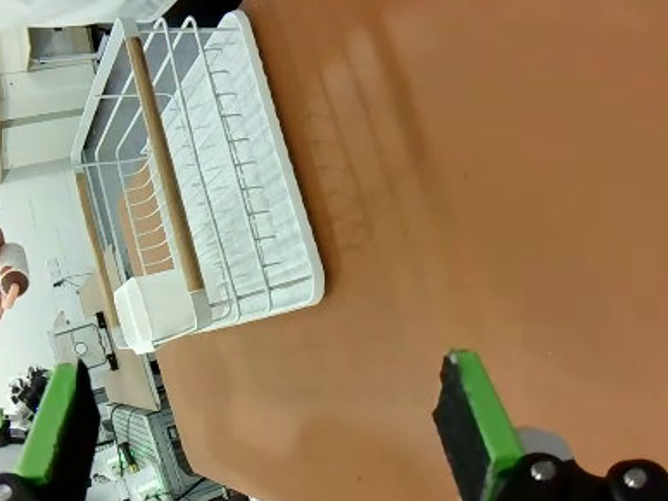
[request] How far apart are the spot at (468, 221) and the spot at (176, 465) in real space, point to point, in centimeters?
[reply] 219.2 centimeters
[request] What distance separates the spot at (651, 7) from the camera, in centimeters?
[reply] 27.5 centimeters
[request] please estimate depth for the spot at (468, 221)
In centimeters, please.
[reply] 43.0 centimeters
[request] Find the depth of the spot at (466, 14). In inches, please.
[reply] 15.2 inches
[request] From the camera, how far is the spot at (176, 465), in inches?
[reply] 91.1 inches
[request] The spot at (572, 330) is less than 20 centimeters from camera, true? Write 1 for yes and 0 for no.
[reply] 0
